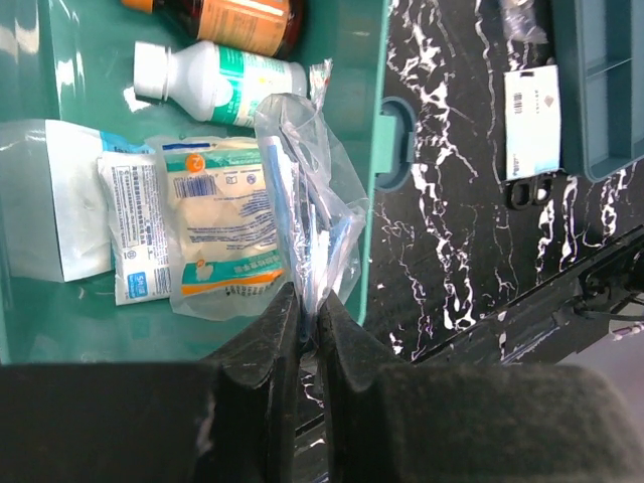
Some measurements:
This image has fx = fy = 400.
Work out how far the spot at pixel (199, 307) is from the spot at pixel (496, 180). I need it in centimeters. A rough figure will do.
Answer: 31
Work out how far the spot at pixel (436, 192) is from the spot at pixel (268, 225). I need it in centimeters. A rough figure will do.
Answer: 19
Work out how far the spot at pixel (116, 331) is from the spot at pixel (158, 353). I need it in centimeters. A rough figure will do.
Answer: 3
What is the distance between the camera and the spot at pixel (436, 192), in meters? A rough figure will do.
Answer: 0.36
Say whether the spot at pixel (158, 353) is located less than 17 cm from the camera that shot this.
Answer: no
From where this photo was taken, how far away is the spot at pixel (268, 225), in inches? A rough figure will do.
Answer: 9
